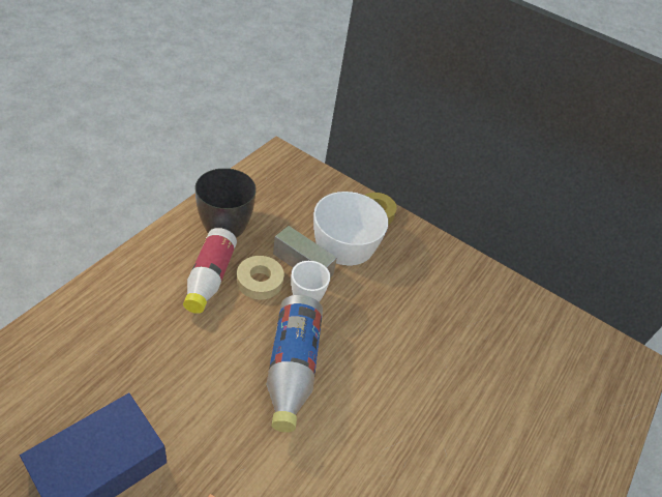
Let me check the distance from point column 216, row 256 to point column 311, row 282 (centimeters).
Roughly 15 cm.

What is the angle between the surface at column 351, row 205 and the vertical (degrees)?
Roughly 9°.

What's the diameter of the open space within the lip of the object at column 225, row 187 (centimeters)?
Roughly 9 cm.

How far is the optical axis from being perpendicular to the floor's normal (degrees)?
Roughly 47°.

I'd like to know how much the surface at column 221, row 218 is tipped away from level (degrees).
Roughly 86°.

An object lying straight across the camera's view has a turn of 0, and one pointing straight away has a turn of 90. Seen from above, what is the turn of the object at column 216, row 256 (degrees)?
Roughly 80°.

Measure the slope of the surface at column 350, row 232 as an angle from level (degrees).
Roughly 0°.

